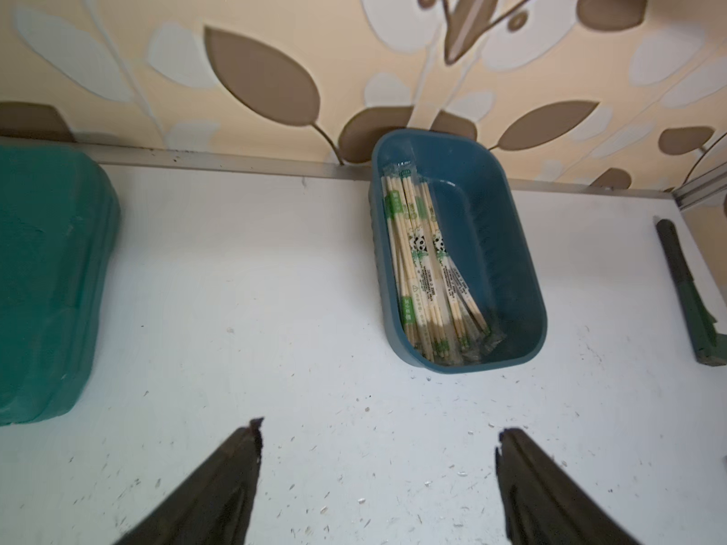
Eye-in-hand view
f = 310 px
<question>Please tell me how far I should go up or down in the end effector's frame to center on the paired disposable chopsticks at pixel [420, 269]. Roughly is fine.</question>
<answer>0.07m down</answer>
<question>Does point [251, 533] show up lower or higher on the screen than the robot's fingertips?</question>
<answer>Lower</answer>
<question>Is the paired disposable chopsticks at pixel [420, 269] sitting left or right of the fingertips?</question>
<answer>Right</answer>
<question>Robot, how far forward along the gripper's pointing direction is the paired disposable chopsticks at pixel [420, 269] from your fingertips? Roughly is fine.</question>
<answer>Roughly 0.25m</answer>
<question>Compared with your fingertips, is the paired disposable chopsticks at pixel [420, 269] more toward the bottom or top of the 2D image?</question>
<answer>Top</answer>
